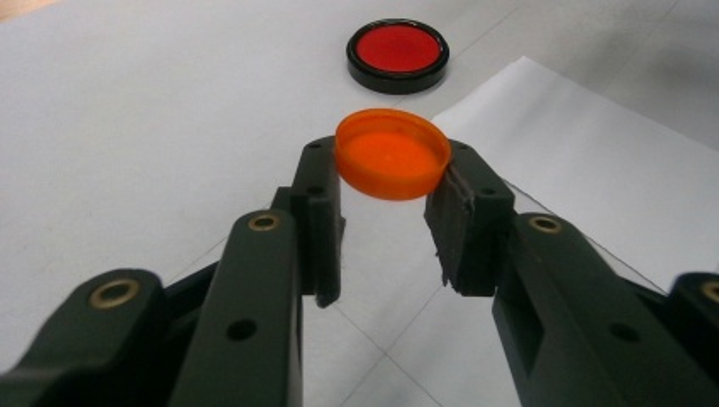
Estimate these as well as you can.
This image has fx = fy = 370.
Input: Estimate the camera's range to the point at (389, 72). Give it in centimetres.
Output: In this image, the depth of the point at (389, 72) is roughly 23.1 cm.
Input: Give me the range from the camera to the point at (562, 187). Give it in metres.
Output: From the lens, the point at (562, 187) is about 0.194 m away.
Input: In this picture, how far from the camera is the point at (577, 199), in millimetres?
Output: The point at (577, 199) sits 190 mm from the camera.
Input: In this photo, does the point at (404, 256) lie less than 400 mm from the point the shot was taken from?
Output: Yes.
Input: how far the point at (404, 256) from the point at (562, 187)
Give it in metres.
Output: distance from the point at (404, 256) to the point at (562, 187) is roughly 0.095 m
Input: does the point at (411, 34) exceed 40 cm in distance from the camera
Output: No.
